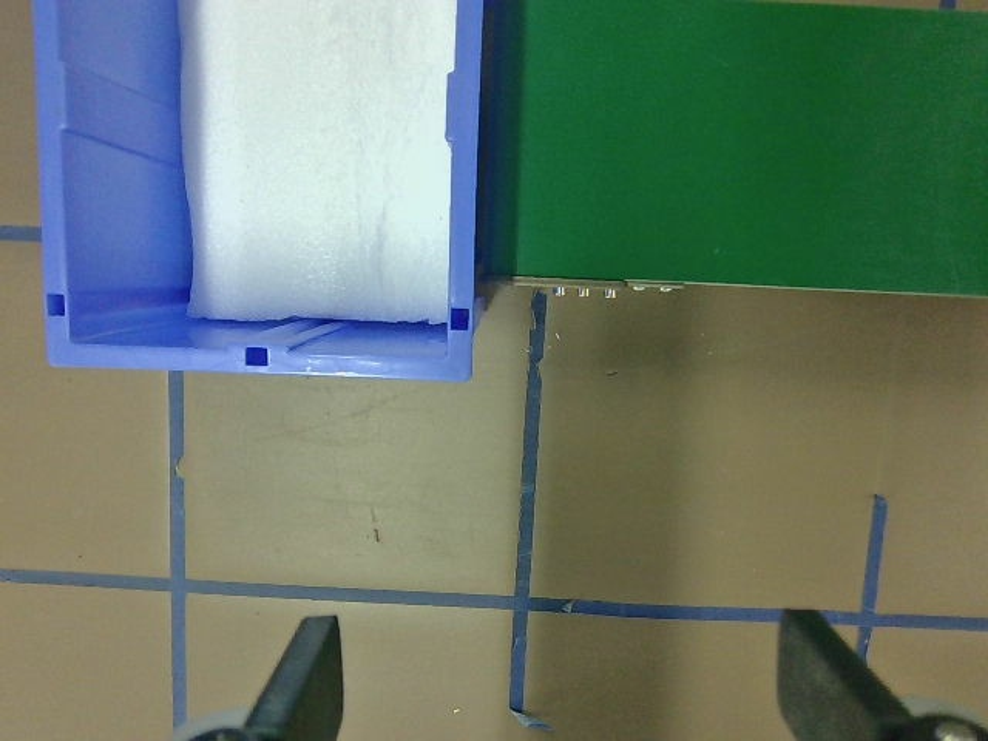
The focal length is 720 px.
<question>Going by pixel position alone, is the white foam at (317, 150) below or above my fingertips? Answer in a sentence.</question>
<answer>The white foam at (317, 150) appears above the fingertips in the picture.</answer>
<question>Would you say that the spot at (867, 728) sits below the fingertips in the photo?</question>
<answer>Yes.</answer>
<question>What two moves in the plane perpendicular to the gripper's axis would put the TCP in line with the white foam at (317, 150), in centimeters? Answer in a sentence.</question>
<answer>To center the white foam at (317, 150) on the tool axis, the gripper moves 12.2 cm left and 15.8 cm up.</answer>
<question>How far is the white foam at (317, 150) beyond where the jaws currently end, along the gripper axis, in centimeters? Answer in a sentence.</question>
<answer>Only counting the approach direction, the white foam at (317, 150) is forward of the fingertip plane by 28.2 cm.</answer>
